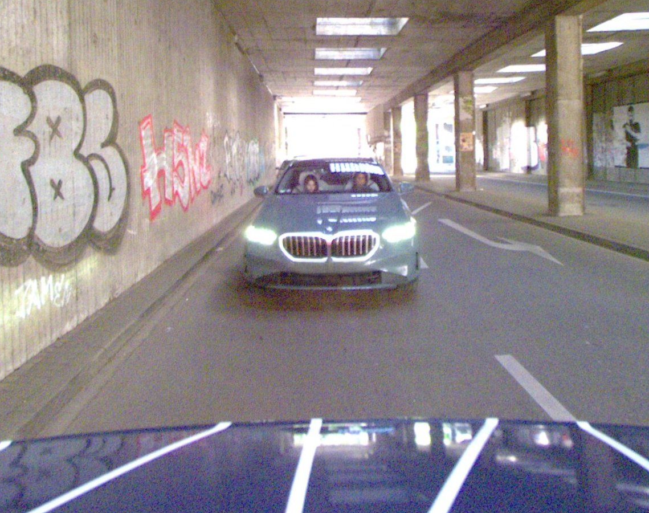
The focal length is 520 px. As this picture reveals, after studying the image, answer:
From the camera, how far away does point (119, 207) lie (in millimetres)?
5664

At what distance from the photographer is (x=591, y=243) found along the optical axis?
8.42 meters

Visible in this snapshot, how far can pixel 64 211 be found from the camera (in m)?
4.40

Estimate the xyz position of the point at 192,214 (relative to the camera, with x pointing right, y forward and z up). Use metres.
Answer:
(-2.36, 9.15, 0.78)

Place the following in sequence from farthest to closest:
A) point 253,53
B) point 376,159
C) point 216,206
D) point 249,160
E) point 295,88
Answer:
point 376,159 > point 295,88 > point 249,160 > point 253,53 > point 216,206

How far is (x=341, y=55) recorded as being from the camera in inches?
691

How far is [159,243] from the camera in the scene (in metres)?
7.19

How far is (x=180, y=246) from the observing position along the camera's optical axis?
8.27 metres

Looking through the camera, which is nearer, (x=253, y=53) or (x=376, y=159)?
(x=253, y=53)

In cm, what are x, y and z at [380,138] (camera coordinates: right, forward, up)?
(400, 3710, 873)

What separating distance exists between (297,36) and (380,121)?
23976mm

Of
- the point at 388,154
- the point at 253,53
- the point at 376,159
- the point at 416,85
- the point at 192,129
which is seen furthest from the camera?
the point at 376,159

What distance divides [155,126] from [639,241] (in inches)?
301

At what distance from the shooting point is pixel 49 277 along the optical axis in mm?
4253

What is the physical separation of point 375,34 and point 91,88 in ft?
35.9

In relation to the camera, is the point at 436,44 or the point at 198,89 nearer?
the point at 198,89

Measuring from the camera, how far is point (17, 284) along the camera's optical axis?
3.76m

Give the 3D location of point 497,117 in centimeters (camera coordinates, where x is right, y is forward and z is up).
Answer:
(1244, 3663, 1017)

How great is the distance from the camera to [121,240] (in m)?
5.69

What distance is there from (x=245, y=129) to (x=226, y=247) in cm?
722

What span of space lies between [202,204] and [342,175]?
3.90 metres

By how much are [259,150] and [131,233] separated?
14.7m

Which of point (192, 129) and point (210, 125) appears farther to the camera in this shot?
point (210, 125)
